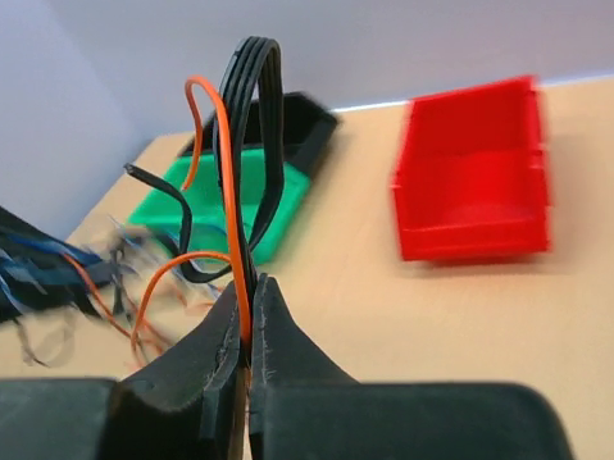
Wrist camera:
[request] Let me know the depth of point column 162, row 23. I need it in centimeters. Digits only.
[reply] 75.1
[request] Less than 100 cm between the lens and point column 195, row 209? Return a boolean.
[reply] True
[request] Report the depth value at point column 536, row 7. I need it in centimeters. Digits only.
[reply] 54.7
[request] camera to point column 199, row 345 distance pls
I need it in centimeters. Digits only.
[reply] 9.3
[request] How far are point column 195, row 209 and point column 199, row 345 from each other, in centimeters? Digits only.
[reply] 58.9
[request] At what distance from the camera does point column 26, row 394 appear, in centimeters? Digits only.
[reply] 3.3
